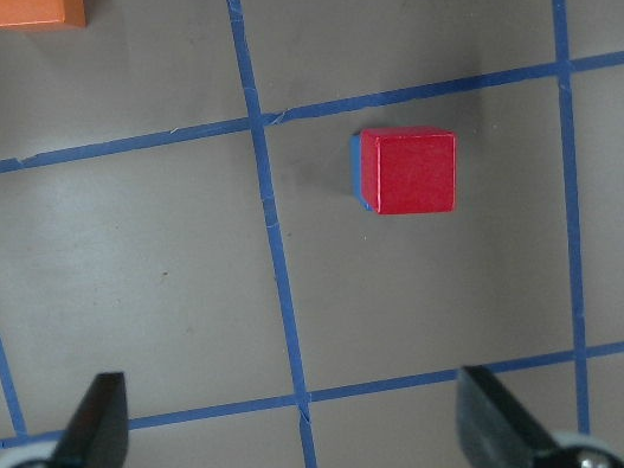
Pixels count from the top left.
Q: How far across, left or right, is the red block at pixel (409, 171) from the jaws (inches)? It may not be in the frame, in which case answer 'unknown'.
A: right 3.4
